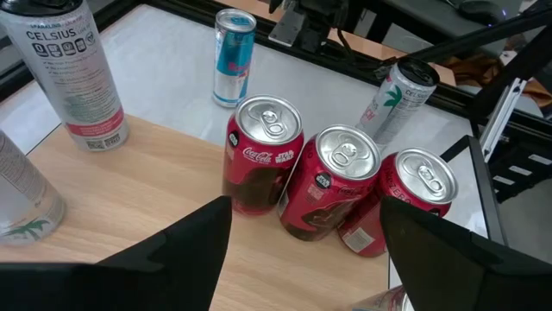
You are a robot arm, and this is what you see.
Need to align with the blue Red Bull can @ (236, 22): what's my horizontal and vertical correction?
1: 0.065 m to the left, then 0.097 m up
2: 0.065 m to the right, then 0.097 m up
3: 0.065 m to the right, then 0.097 m down
4: 0.065 m to the left, then 0.097 m down
Answer: 1
Report the distance the Coke Zero can @ (417, 180) lies ahead of the fingertips along the gripper's heading.
1: 0.221 m
2: 0.103 m
Answer: 2
Required end-effector translation to the black-topped can @ (409, 85)?
1: 0.144 m to the left, then 0.024 m up, then 0.242 m forward
2: 0.144 m to the right, then 0.024 m up, then 0.242 m forward
3: 0.144 m to the right, then 0.024 m down, then 0.242 m forward
4: 0.144 m to the left, then 0.024 m down, then 0.242 m forward
Answer: 2
does the gripper's pointing line pass within 0.0091 m of the red Coke can @ (265, 138)
1: Yes
2: No
Answer: 2
You're trying to reach the Coke Zero can @ (417, 180). Move left or right?
1: right
2: left
Answer: 1
Given the gripper's current pointing direction, how far ahead of the fingertips is the red Coke can @ (265, 138)?
1: 0.107 m
2: 0.065 m
3: 0.177 m
4: 0.039 m
Answer: 1
